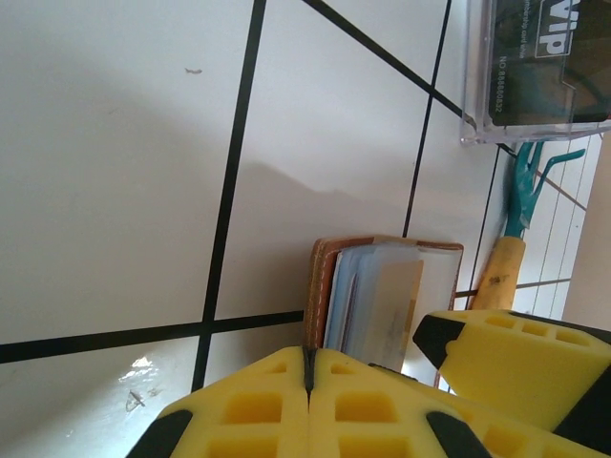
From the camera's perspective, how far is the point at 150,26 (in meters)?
0.082

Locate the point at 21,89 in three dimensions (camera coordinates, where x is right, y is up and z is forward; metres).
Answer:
(-0.052, 0.026, 0.068)

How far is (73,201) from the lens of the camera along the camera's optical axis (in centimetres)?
7.8

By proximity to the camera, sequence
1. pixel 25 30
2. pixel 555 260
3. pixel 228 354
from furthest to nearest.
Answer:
pixel 555 260, pixel 228 354, pixel 25 30

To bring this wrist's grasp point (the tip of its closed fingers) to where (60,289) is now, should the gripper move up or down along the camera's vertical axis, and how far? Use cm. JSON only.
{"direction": "up", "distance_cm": 2.2}

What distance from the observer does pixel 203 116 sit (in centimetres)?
9.5

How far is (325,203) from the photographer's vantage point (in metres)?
0.133

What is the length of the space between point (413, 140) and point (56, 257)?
142 millimetres

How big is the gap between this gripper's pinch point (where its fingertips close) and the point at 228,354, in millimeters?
32

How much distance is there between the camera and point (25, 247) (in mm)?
73

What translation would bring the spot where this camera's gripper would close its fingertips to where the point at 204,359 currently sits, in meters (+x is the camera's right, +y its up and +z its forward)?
(-0.030, -0.003, 0.014)

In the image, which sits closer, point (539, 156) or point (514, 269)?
point (514, 269)

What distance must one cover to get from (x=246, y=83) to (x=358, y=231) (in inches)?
2.86

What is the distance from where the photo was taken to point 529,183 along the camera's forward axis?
279 mm

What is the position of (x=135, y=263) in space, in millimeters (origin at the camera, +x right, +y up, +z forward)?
(-40, -8, 89)

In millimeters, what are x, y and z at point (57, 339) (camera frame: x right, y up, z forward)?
(-53, -23, 80)

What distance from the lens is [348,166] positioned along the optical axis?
139 millimetres

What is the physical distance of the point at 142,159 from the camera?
0.282 ft

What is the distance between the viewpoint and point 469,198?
0.224 m

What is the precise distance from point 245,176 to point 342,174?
43 mm

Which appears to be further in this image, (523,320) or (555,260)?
(555,260)

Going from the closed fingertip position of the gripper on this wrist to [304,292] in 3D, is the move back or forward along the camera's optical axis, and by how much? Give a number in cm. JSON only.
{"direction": "forward", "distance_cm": 4.0}

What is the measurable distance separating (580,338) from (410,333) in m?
0.066

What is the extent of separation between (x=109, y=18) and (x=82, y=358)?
7.3 centimetres

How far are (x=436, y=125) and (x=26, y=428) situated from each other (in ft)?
0.602

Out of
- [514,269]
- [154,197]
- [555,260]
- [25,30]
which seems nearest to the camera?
[25,30]
